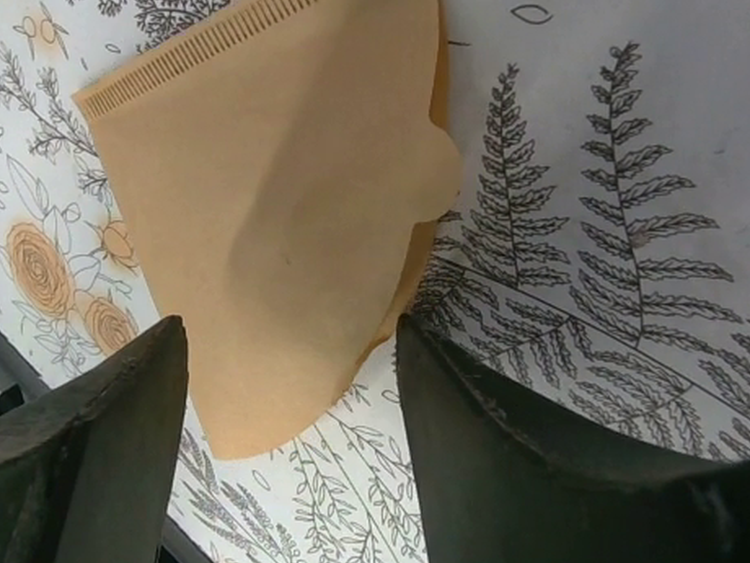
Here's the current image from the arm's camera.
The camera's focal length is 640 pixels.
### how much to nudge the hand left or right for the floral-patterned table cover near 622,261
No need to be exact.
Right: 6 centimetres.

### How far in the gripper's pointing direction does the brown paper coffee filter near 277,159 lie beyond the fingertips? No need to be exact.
3 centimetres.

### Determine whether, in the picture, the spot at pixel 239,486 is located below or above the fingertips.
Below.

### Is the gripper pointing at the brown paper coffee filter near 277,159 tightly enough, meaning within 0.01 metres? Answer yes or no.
No.

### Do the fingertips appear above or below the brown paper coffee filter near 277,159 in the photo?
Below.

